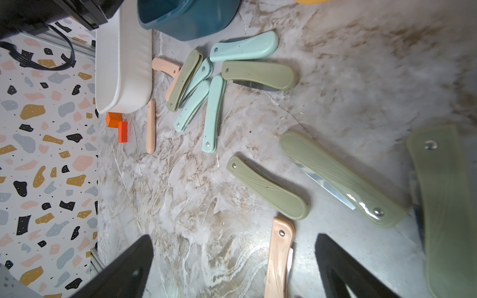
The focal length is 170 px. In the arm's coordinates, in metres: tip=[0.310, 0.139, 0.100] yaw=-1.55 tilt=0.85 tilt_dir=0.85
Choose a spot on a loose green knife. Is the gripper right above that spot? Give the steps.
Loose green knife: at (268, 192)
Where the gripper would land: (289, 212)
Error right in the image ≈ -0.022 m
Error up in the image ≈ 0.015 m
Image right, in the arm's axes = (cos(yaw), sin(yaw)) = (cos(-1.55), sin(-1.55)) = (0.021, -1.000)
Image up, in the arm's axes = (-sin(yaw), cos(yaw)) = (1.000, 0.021)
Move = error right * image right + error up * image up = -0.022 * (0.021, -1.000) + 0.015 * (1.000, 0.021) = (0.015, 0.022) m
Target = tip + move = (0.310, 0.139) + (0.015, 0.022) = (0.325, 0.161) m
Distance to move = sqrt(0.015^2 + 0.022^2) = 0.027 m
Lined up (within 0.02 m)? 0.027 >= 0.02, so no
